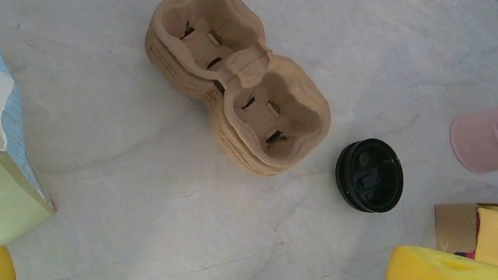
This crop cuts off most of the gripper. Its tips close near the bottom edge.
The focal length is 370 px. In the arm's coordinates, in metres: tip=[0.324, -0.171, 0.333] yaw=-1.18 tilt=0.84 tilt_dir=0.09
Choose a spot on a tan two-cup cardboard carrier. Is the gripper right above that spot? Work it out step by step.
Tan two-cup cardboard carrier: pixel (236, 78)
Going straight down, the gripper lands at: (102, 258)
Offset right in the image ≈ 0.109 m
Offset up in the image ≈ 0.167 m
Image right, in the arm's axes = (cos(yaw), sin(yaw)) = (cos(-1.18), sin(-1.18)) = (0.381, -0.925)
Image up, in the arm's axes = (-sin(yaw), cos(yaw)) = (0.925, 0.381)
Move = offset right × image right + offset up × image up = 0.109 × (0.381, -0.925) + 0.167 × (0.925, 0.381) = (0.196, -0.037) m
New position = tip + move = (0.324, -0.171) + (0.196, -0.037) = (0.520, -0.208) m
Distance to move = √(0.196² + (-0.037)²) = 0.199 m
Lined up (within 0.02 m)? 0.199 ≥ 0.02, so no
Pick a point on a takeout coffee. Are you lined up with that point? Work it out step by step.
Takeout coffee: pixel (369, 175)
Going straight down, the gripper lands at: (102, 258)
Offset right in the image ≈ 0.320 m
Offset up in the image ≈ 0.094 m
Image right, in the arm's axes = (cos(yaw), sin(yaw)) = (cos(-1.18), sin(-1.18)) = (0.381, -0.925)
Image up, in the arm's axes = (-sin(yaw), cos(yaw)) = (0.925, 0.381)
Move = offset right × image right + offset up × image up = 0.320 × (0.381, -0.925) + 0.094 × (0.925, 0.381) = (0.209, -0.260) m
New position = tip + move = (0.324, -0.171) + (0.209, -0.260) = (0.533, -0.431) m
Distance to move = √(0.209² + (-0.260)²) = 0.334 m
Lined up (within 0.02 m)? 0.334 ≥ 0.02, so no
